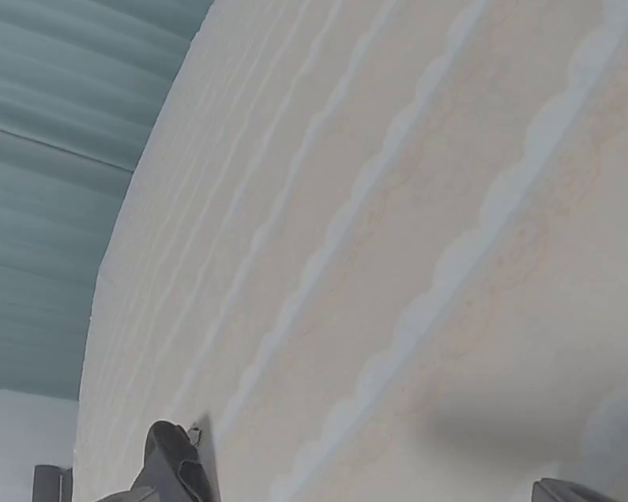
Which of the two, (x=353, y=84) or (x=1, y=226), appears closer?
(x=353, y=84)

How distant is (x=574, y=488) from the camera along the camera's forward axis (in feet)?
0.232

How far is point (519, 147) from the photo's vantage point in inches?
5.09

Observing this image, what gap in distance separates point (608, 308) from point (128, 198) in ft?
4.621

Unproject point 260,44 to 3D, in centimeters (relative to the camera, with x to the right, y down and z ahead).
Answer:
(-6.3, -23.8, 44.8)

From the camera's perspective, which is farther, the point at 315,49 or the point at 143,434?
the point at 143,434

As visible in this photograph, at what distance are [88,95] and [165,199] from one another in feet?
3.833

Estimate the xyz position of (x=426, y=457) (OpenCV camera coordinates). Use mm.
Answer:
(37, 68, 122)

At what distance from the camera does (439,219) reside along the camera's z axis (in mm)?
151

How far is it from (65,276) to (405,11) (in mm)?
2110

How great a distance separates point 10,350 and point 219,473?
2447 millimetres

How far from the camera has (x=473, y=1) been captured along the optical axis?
169 millimetres

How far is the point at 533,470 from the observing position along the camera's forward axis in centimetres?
9.2

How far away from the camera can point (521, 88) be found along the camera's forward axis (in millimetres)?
134

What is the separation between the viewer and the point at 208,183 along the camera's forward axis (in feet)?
1.444

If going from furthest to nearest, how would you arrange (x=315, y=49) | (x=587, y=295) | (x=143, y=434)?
(x=143, y=434), (x=315, y=49), (x=587, y=295)

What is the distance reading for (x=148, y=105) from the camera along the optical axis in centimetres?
156.2

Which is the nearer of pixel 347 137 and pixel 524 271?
pixel 524 271

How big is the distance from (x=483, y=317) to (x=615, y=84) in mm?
85

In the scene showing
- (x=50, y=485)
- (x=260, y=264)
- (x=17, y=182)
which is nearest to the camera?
(x=260, y=264)

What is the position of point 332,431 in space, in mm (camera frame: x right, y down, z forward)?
(8, 77, 164)

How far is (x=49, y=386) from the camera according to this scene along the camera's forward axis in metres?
2.205

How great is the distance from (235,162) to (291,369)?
0.770 ft
